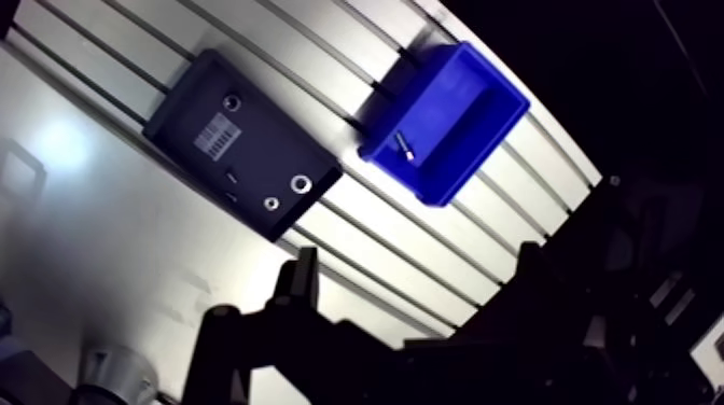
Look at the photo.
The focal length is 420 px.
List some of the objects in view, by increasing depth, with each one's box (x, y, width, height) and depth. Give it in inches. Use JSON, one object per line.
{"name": "silver metal ring", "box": [222, 94, 20, 18], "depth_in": 17.5}
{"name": "blue plastic bin", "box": [359, 42, 171, 164], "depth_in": 18.5}
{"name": "black plastic tray", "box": [143, 50, 199, 191], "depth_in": 18.9}
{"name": "silver metal ring", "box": [290, 174, 22, 20], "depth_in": 19.4}
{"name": "silver metal ring", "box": [264, 197, 16, 14], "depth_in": 19.7}

